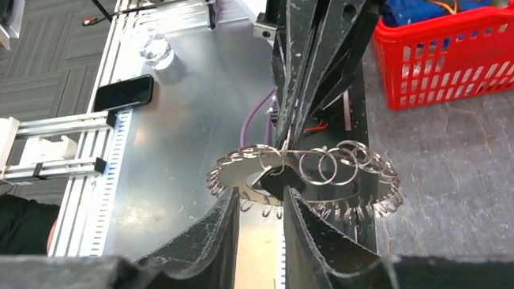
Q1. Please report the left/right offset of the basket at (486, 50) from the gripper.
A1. 28.9 cm to the right

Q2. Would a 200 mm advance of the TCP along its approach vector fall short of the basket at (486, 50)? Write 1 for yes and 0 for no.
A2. 1

